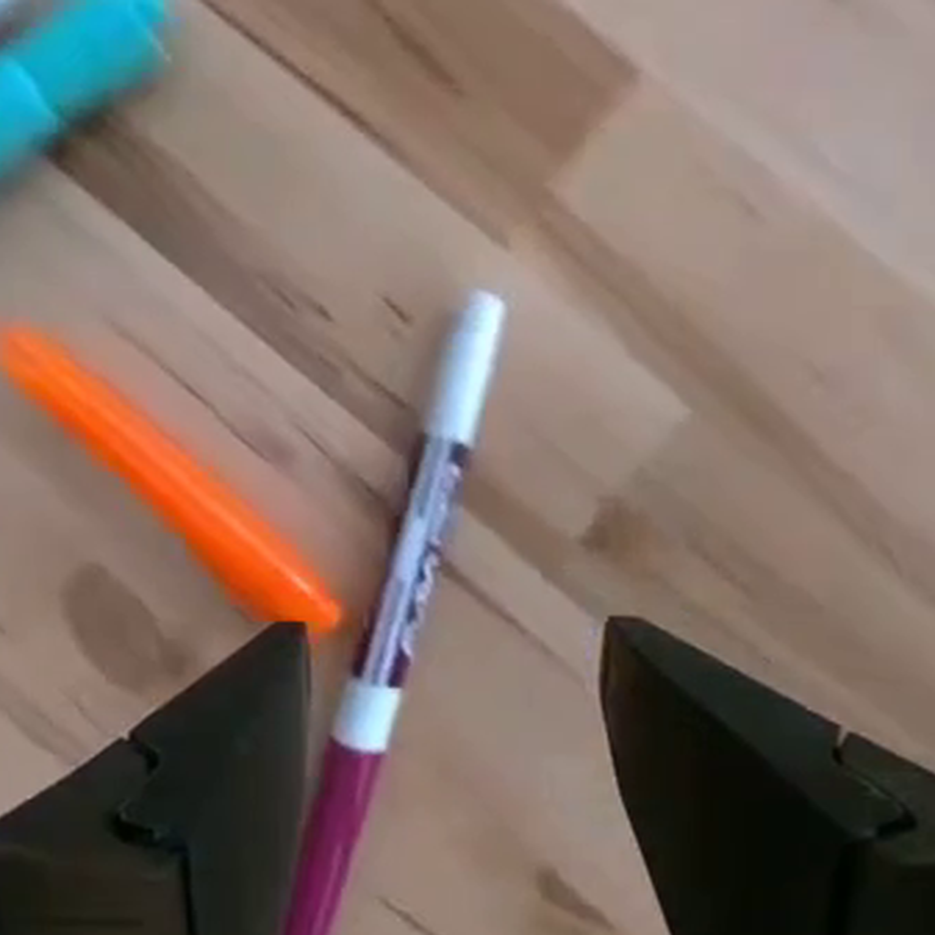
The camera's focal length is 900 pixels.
**Question:** To put the white-and-magenta marker located at <406, 625> where the orange marker located at <165, 475> is, should it go right or left in the photo?
**Answer:** Left.

**Question:** is a 27 millimeters opening between the fingers wide enough for the orange marker located at <165, 475>?
**Answer:** Yes.

**Question:** Which direction on screen, down or up, brings the white-and-magenta marker located at <406, 625> to the orange marker located at <165, 475>?
**Answer:** Up.

